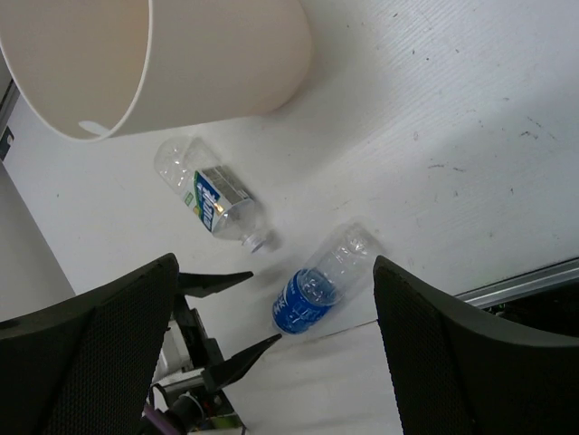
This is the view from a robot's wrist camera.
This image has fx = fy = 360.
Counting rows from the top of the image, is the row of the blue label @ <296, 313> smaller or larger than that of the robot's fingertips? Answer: larger
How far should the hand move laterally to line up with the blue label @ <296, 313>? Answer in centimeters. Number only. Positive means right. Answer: 1.4
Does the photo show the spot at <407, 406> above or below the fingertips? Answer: below
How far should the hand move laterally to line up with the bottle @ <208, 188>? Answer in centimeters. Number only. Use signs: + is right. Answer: -10.4
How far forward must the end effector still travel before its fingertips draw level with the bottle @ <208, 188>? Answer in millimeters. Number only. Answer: 254
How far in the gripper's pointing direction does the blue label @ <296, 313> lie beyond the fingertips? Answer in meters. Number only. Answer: 0.115
